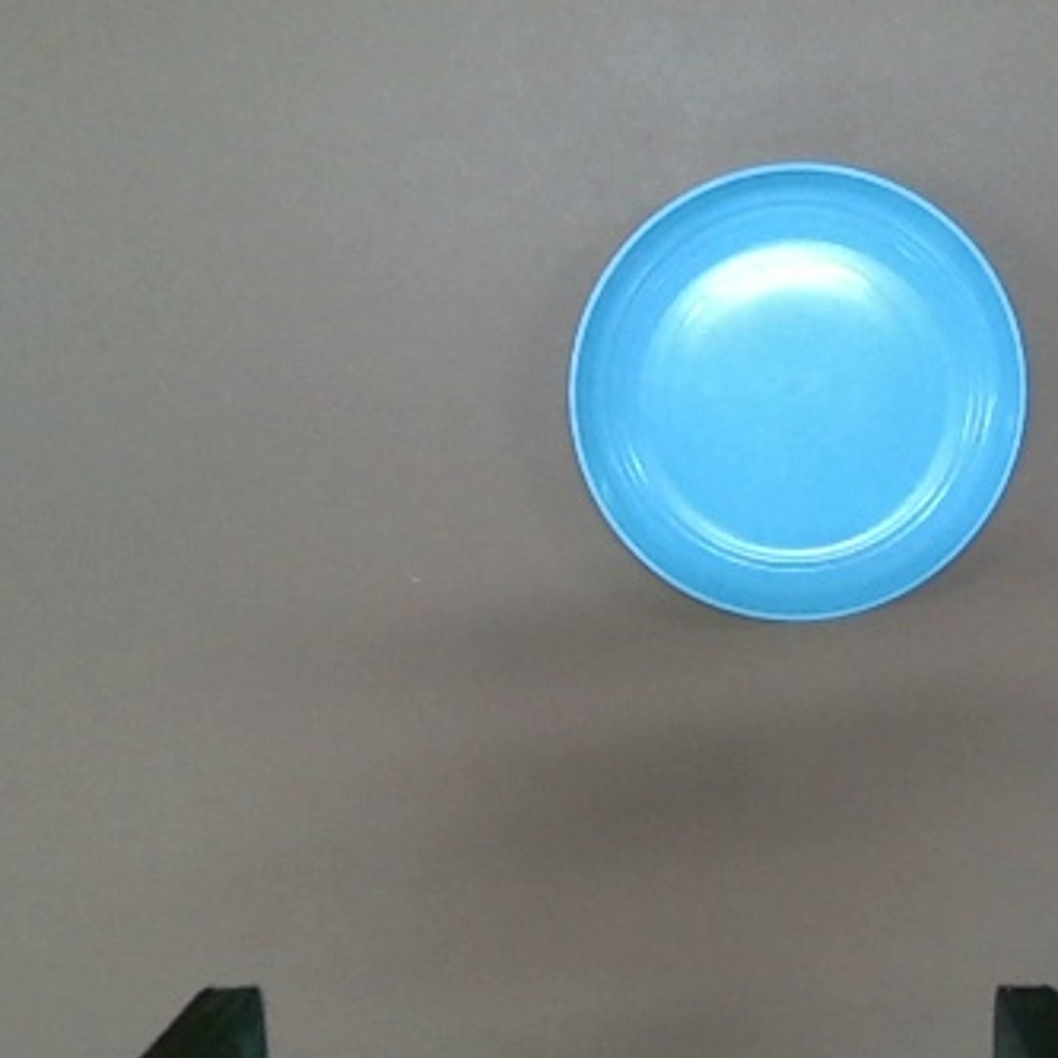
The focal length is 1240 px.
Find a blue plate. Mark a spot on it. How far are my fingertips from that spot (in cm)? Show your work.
Where the fingertips would meet: pixel (634, 1013), depth ≈ 16.4 cm
Blue plate: pixel (799, 395), depth ≈ 54.8 cm
Ahead = object depth − fingertip depth = 54.8 − 16.4 = 38.4 cm
Right of the fingertips ≈ 4.9 cm
Down from the fingertips ≈ -13.0 cm
Distance = √(ahead² + right² + down²) = √(38.4² + 4.9² + (-13.0)²) = 40.8 cm
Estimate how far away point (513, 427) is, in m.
0.559
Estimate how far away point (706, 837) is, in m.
0.595
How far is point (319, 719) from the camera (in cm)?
58.5
